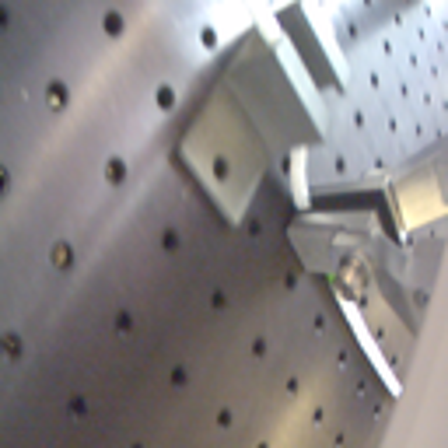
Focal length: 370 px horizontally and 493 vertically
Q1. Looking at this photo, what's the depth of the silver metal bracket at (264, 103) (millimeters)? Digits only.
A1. 121

